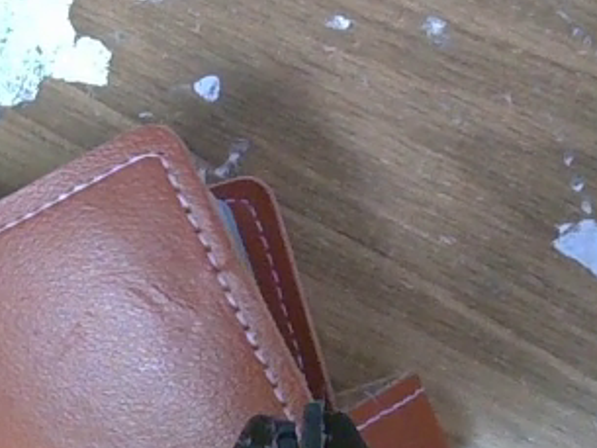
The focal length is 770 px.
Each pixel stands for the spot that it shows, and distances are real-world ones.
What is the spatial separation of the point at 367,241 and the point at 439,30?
36 mm

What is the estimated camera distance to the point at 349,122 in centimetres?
12.5

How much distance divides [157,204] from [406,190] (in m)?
0.041

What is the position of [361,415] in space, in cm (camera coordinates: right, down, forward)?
(0.9, 2.7, 10.9)

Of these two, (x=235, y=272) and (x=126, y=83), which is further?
(x=126, y=83)

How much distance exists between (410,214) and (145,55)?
5.3 cm

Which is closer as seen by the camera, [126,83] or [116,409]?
[116,409]

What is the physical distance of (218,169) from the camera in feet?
0.430

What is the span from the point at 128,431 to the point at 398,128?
62mm

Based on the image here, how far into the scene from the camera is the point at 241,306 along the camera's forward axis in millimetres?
106

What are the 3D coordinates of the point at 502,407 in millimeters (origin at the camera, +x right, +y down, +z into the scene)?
(33, 30, 126)

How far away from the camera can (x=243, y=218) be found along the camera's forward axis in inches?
4.64

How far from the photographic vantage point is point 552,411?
0.124 m

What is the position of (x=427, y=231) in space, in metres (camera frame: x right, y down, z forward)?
(0.021, 0.001, 0.125)

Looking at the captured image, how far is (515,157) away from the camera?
0.121m

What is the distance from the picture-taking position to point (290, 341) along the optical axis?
119mm

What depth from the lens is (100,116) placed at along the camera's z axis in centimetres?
13.4

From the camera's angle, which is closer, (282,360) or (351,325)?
(282,360)

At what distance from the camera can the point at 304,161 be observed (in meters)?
0.128
